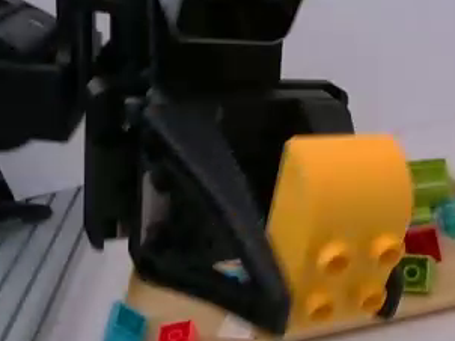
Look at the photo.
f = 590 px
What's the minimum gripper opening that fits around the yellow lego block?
3.6cm
